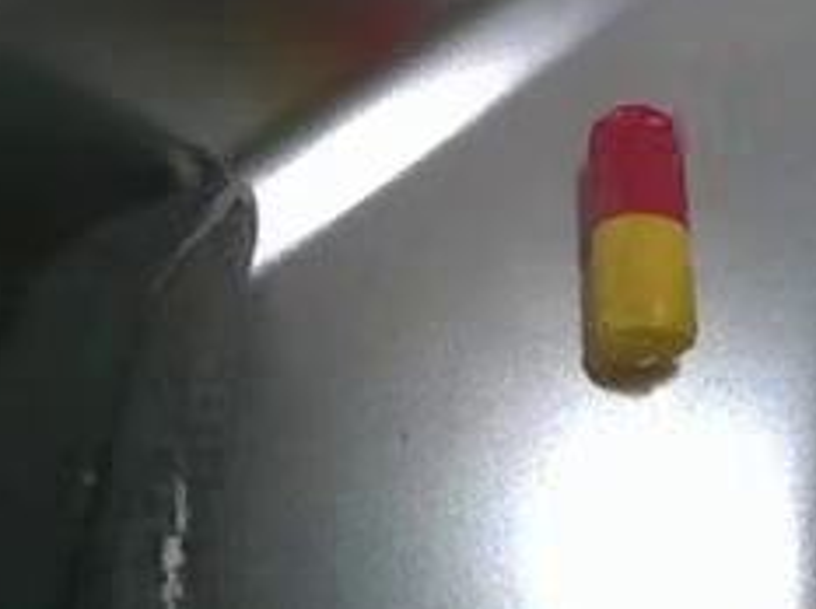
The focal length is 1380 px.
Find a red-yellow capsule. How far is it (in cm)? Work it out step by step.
Position in the image: (639, 292)
Endpoints: (635, 106), (641, 375)
Size in pixels = sqrt((641 - 635)^2 + (375 - 106)^2) = 269 px
Actual size ≈ 2.1 cm
Distance = focal length * actual size / size in pixels = 1380 * 2.1 / 269 = 10.8 cm
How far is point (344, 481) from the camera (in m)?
0.099
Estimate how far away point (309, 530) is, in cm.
9.7
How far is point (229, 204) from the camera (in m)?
0.101
